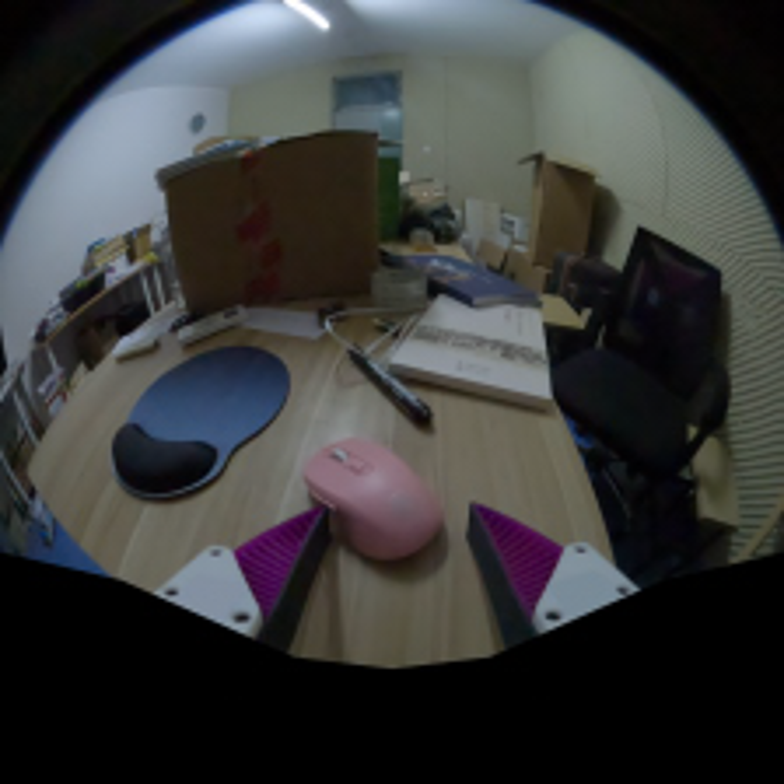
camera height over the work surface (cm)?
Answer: 19.4
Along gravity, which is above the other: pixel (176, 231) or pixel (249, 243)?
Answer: pixel (176, 231)
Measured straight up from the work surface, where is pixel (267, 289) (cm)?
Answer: 2.9
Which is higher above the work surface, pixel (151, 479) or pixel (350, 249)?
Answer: pixel (350, 249)
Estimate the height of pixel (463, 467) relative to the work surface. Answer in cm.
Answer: 0.0
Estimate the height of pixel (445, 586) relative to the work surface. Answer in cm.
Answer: 0.0
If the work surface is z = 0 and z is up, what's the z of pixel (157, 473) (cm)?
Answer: 1.9
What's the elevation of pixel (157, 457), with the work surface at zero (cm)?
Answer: 2.4
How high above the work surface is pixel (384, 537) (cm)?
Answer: 2.8
